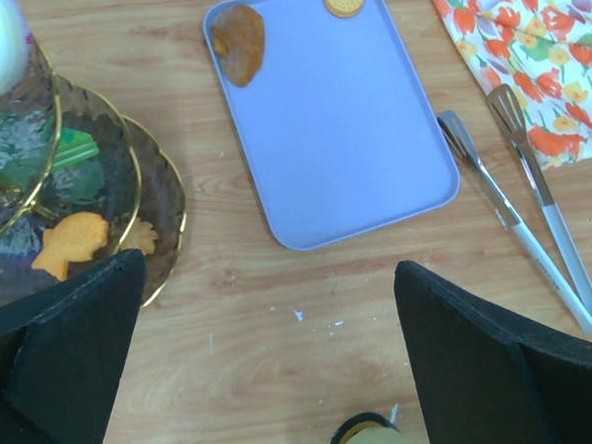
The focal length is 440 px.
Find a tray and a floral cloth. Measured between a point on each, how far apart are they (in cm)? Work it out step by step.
Tray: at (344, 146), depth ≈ 48.9 cm
Floral cloth: at (570, 31), depth ≈ 52.9 cm
Difference across the image ≈ 32.2 cm
Depth difference = 52.9 - 48.9 = 4.0 cm
Straight-line distance = sqrt(difference across the image^2 + depth difference^2) = sqrt(32.2^2 + 4.0^2) = 32.4 cm
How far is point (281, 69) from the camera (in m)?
0.505
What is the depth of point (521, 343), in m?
0.077
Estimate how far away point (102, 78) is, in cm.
48.9
